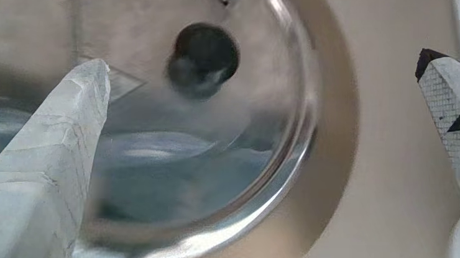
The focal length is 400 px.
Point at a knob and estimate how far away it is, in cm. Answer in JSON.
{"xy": [204, 59], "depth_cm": 25.6}
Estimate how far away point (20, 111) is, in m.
0.24
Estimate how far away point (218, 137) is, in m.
0.26
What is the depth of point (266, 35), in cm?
30.0
